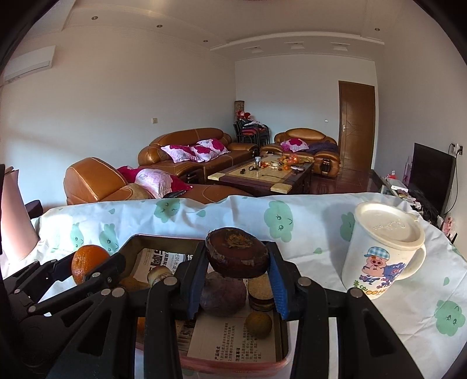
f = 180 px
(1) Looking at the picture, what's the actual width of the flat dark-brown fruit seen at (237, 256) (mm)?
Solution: ~37 mm
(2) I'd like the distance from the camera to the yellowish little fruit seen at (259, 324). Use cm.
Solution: ~13.3 cm
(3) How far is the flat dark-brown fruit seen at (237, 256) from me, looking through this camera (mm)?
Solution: ~98 mm
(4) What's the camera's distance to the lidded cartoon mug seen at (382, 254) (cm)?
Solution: ~12.3 cm
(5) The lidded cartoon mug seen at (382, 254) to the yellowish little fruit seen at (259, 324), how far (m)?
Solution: ~0.135 m
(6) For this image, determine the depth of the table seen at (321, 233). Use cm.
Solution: ~24.3 cm
